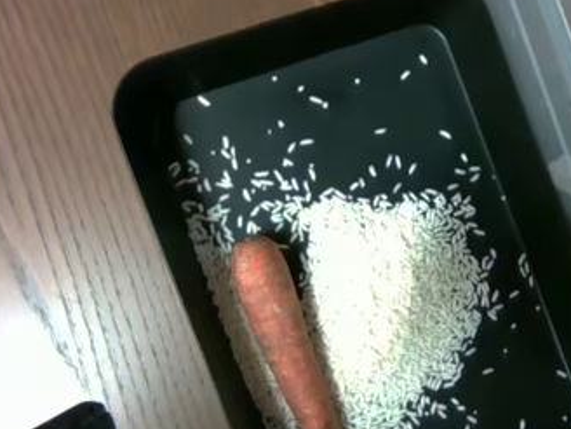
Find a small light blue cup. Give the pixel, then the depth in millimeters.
Small light blue cup not found

Does this frame include the orange carrot stick?
Yes

Where in the image do you see a black tray, and how far from the camera (in millimeters)?
(154, 98), 299 mm

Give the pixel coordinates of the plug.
No plug visible

